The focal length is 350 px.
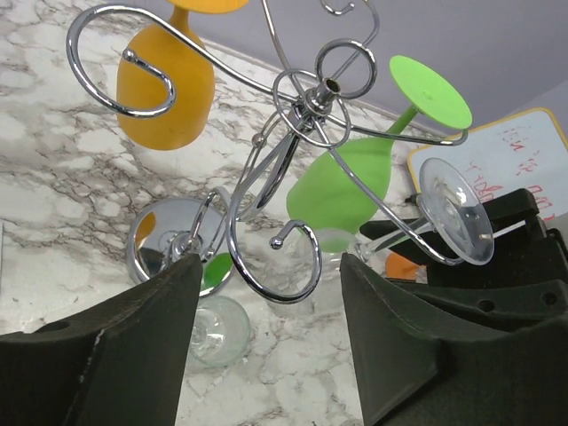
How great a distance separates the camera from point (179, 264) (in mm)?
129

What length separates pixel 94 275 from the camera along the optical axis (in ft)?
1.334

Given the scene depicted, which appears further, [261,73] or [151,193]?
[261,73]

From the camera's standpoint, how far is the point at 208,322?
17.62 inches

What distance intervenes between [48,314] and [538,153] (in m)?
0.824

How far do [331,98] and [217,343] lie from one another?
0.355m

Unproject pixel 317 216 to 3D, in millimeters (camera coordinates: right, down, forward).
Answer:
(28, 0, 328)

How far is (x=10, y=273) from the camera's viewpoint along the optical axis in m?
0.368

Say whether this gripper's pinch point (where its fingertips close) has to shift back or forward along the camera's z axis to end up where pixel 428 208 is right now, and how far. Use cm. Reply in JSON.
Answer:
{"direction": "forward", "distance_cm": 3.1}

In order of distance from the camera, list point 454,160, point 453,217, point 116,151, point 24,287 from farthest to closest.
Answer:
point 454,160 → point 116,151 → point 24,287 → point 453,217

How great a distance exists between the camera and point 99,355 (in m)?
0.068

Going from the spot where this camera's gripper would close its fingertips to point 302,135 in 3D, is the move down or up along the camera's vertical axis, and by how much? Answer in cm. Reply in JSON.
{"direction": "up", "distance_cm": 7.0}

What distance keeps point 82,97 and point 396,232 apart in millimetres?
460

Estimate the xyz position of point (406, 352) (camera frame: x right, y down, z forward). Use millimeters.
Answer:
(24, 28, 71)

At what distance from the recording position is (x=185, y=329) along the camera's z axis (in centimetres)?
12.5

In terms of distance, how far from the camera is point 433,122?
35.07 inches

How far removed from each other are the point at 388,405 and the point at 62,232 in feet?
1.425

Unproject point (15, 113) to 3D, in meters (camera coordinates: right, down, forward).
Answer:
(-0.338, -0.130, 0.428)

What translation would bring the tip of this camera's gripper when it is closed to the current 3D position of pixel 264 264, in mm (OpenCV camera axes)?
(-27, 52, 371)

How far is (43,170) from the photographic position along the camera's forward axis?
1.379ft

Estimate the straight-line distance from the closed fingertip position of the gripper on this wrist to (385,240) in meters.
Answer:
0.143

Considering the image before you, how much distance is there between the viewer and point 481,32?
643mm

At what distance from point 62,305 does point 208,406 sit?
0.668ft

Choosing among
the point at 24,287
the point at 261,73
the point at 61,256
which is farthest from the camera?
the point at 261,73

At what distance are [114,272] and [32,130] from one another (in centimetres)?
20.9

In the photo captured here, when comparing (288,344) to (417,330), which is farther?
(288,344)

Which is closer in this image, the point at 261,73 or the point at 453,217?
the point at 453,217
